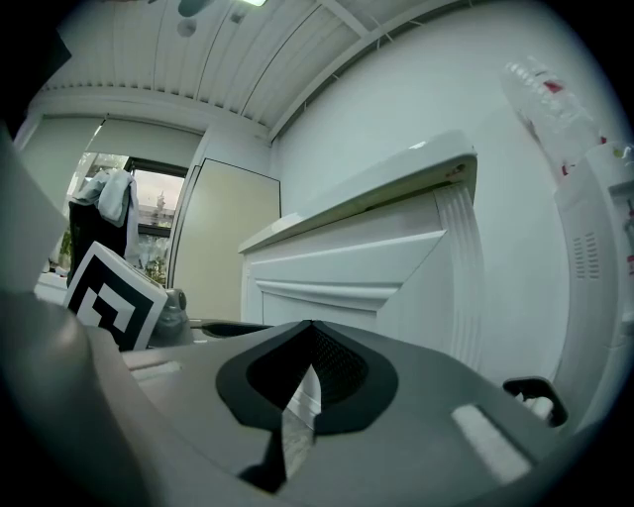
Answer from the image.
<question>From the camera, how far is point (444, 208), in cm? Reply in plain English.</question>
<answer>Point (444, 208) sits 17.2cm from the camera.</answer>
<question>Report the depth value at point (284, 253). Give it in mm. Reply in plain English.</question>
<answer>From where the picture was taken, point (284, 253) is about 491mm away.</answer>
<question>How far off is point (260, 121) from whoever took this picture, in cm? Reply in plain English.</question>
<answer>Relative to the camera, point (260, 121) sits at a depth of 184.1cm.</answer>
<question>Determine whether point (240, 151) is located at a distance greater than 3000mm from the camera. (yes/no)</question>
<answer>no</answer>
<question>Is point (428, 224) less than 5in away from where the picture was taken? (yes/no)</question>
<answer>no</answer>
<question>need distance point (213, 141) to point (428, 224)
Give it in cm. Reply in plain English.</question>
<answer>The vector from point (213, 141) to point (428, 224) has a length of 253.1cm.</answer>
